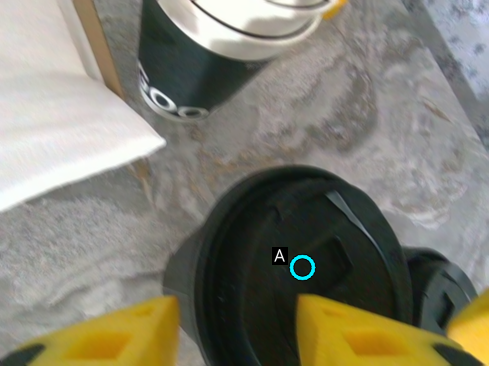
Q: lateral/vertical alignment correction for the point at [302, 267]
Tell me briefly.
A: 0.021 meters to the right and 0.007 meters up should do it.
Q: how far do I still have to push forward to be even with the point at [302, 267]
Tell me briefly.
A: Something like 0.012 meters.
